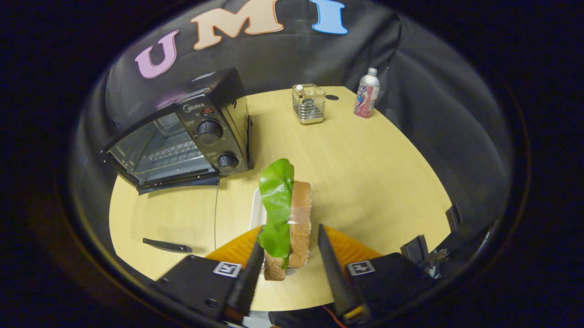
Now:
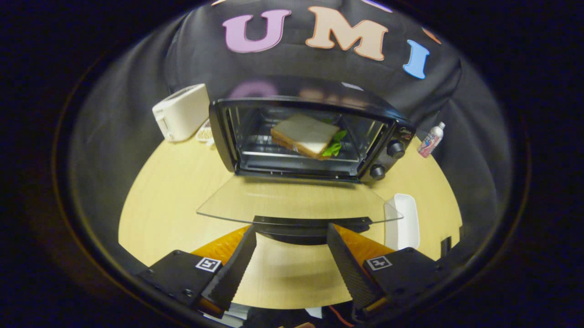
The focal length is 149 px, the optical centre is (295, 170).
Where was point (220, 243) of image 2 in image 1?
on the gripper
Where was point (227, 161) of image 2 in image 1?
[131, 184]
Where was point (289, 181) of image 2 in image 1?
[173, 187]
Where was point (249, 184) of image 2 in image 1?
[153, 194]
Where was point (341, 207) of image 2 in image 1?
[205, 208]
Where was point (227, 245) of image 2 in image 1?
on the gripper
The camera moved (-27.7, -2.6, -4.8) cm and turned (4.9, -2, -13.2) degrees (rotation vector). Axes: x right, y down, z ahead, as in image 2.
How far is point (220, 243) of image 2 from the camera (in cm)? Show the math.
Match in image 1: it moves with the camera, so can't triangulate
Depth by eye ≈ 9.5 cm
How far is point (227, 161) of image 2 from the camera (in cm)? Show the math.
Match in image 1: (131, 184)
Lens distortion: too large to triangulate
Depth by eye ≈ 26.5 cm
